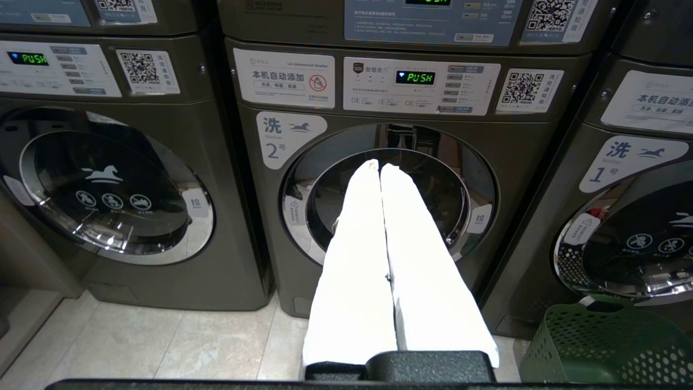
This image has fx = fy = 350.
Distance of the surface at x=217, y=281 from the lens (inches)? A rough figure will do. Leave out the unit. 46
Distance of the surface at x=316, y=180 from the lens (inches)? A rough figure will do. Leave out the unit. 33
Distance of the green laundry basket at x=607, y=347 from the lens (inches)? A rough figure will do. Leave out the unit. 45
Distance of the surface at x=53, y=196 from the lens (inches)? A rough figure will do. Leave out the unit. 38
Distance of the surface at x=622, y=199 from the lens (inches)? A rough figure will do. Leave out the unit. 31
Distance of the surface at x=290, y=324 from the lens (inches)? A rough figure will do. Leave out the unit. 51
